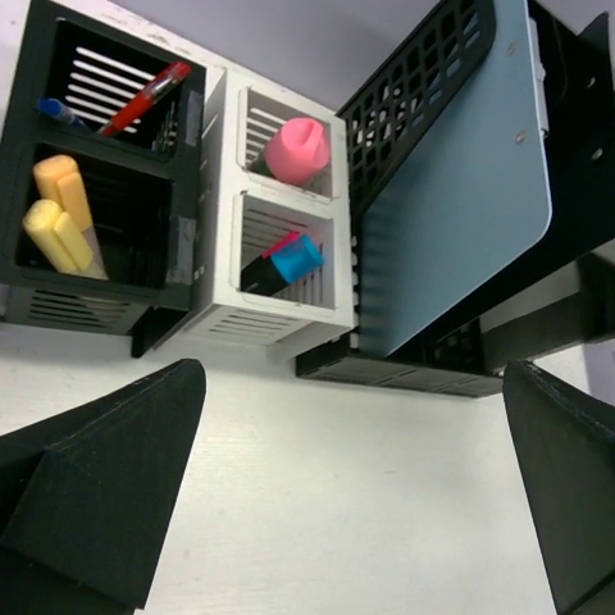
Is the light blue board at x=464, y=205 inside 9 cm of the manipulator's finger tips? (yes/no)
No.

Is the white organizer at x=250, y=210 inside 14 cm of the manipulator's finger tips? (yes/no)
No.

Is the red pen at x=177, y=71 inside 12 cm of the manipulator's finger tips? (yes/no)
No.

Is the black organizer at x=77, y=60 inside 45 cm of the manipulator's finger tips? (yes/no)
Yes.

